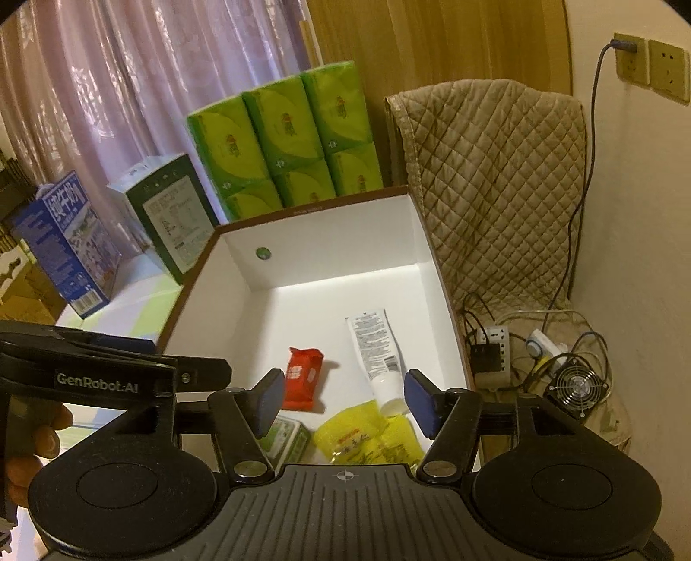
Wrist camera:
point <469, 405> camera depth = 8 centimeters.
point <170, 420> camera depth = 7 centimeters.
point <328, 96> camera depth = 39 centimeters.
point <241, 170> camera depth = 41 centimeters.
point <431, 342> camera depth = 33 centimeters.
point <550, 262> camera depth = 63 centimeters.
